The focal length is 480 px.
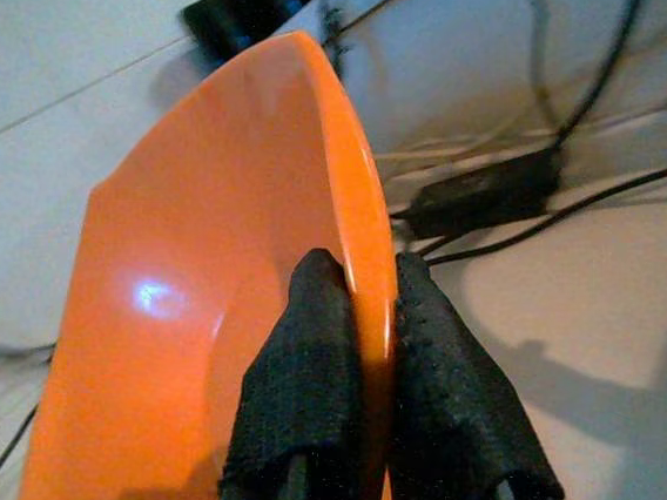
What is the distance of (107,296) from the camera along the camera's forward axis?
244 mm

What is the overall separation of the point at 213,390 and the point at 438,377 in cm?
18.0

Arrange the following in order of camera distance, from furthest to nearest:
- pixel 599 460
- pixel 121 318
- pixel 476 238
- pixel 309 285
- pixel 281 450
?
pixel 476 238 → pixel 121 318 → pixel 599 460 → pixel 309 285 → pixel 281 450

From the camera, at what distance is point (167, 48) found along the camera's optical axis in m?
0.71

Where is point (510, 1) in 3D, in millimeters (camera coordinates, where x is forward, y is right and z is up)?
(316, 120, 169)

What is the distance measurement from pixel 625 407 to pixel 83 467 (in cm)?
24.6

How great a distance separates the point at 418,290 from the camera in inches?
2.97

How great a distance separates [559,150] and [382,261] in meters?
0.35

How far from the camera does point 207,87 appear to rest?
176 mm

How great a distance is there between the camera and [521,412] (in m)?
0.06

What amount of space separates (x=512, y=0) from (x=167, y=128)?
0.824 feet

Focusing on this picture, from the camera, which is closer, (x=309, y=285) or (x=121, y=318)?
(x=309, y=285)

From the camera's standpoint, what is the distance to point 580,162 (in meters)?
0.37

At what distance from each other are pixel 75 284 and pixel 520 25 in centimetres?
32.7

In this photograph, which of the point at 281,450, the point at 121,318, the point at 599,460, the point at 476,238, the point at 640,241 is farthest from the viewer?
the point at 476,238

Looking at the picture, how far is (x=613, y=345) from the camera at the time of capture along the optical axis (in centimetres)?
24.5

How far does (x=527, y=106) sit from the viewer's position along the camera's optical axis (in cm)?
36.7

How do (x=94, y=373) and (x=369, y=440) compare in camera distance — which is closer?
(x=369, y=440)

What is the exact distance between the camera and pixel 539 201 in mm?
375

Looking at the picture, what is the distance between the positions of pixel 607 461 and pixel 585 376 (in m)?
0.05

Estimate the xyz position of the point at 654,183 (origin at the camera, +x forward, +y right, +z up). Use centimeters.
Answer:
(32.9, 22.5, 4.6)

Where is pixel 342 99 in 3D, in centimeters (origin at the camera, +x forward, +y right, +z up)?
(9.8, 0.2, 3.1)
